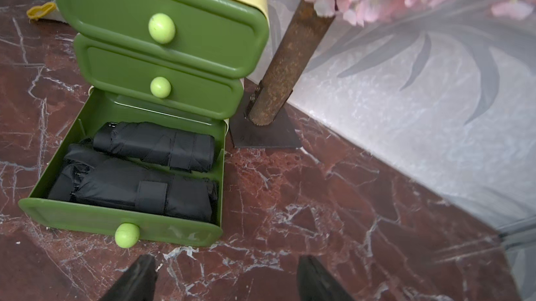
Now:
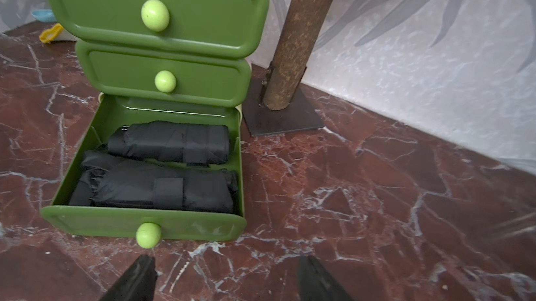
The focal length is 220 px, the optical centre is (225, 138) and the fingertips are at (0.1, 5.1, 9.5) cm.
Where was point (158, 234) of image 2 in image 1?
[137, 235]
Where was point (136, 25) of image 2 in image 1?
[141, 33]
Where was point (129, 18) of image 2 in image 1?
[135, 25]
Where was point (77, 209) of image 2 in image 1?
[58, 204]
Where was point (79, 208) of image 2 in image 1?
[60, 203]
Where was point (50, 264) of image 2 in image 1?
[19, 254]
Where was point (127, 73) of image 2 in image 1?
[123, 73]
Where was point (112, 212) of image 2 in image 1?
[95, 211]
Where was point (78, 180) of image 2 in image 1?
[60, 173]
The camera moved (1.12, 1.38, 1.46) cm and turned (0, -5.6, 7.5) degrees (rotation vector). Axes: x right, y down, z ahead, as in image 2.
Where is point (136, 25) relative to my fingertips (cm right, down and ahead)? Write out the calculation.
Same point in image 1: (141, 33)
Lens distortion: small
Corrected for the turn = (141, 33) rotated by (0, 5.6, -7.5) degrees = (152, 47)
Shift in y = 47 − 25 = 22 px
Pixels from centre = 47 − 138 = -91 px
Depth = (focal length × move down − pixels from centre × move ahead) / shift = (220 × 1.38 − (-91) × 1.46) / 22 = (303.6 − (-132.86)) / 22 = 436.46 / 22 = 19.8 cm
Right of the camera ≈ -8.0 cm
Down from the camera ≈ -9.6 cm
Offset = (right, down, depth) − fingertips = (-8.0, -9.6, 19.8) − (0.1, 5.1, 9.5) = (-8.1, -14.7, 10.3) cm
Between the fingers? no
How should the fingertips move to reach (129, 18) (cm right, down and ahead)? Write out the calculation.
Same point in image 1: (135, 25)
Lens distortion: small
Corrected for the turn = (135, 25) rotated by (0, 5.6, -7.5) degrees = (146, 40)
Shift in y = 40 − 18 = 22 px
Pixels from centre = 40 − 138 = -98 px
Depth = (focal length × move down − pixels from centre × move ahead) / shift = (220 × 1.38 − (-98) × 1.46) / 22 = (303.6 − (-143.08)) / 22 = 446.68 / 22 = 20.3 cm
Right of the camera ≈ -8.9 cm
Down from the camera ≈ -10.4 cm
Offset = (right, down, depth) − fingertips = (-8.9, -10.4, 20.3) − (0.1, 5.1, 9.5) = (-9.0, -15.5, 10.8) cm
Between the fingers? no
